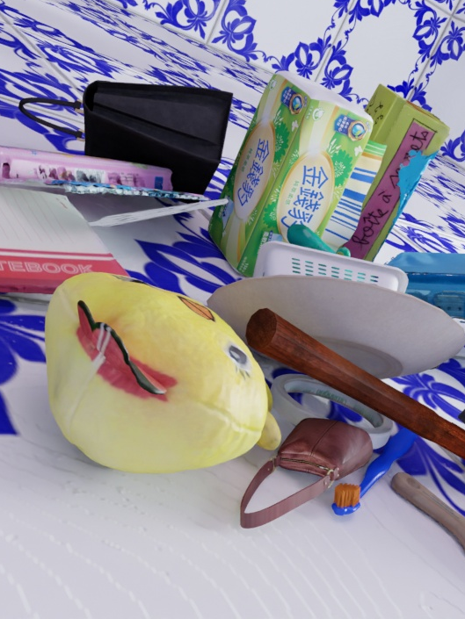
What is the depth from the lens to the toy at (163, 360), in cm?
46.1
